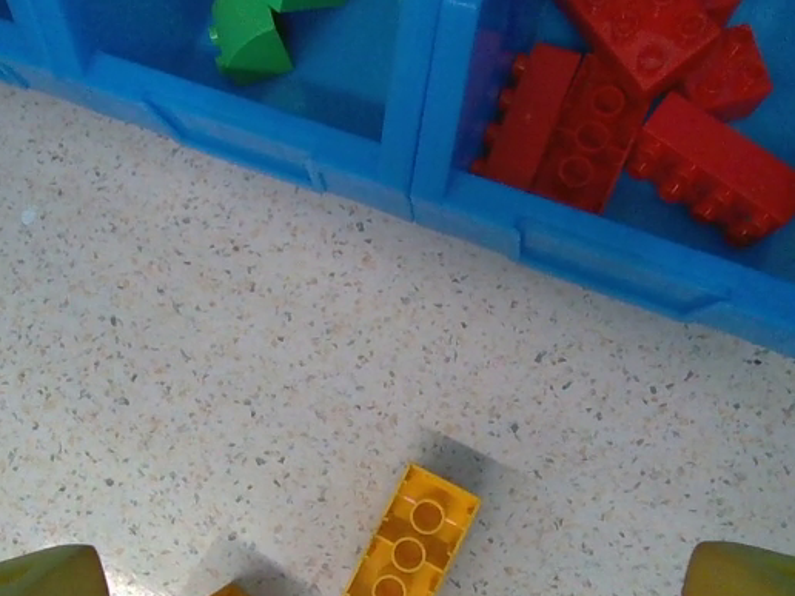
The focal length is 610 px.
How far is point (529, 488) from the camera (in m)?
0.249
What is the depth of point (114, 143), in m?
0.295
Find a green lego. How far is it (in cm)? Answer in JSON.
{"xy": [253, 56], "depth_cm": 26.8}
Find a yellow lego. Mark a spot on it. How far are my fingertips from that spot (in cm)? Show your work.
Where the fingertips would meet: at (393, 574), depth ≈ 9.3 cm
Yellow lego: at (415, 545), depth ≈ 23.2 cm
Forward = object depth - fingertip depth = 23.2 - 9.3 = 13.9 cm
Right of the fingertips ≈ 1.1 cm
Down from the fingertips ≈ 4.1 cm
Straight-line distance = √(forward² + right² + down²) = √(13.9² + 1.1² + 4.1²) = 14.5 cm
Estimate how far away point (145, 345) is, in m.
0.278
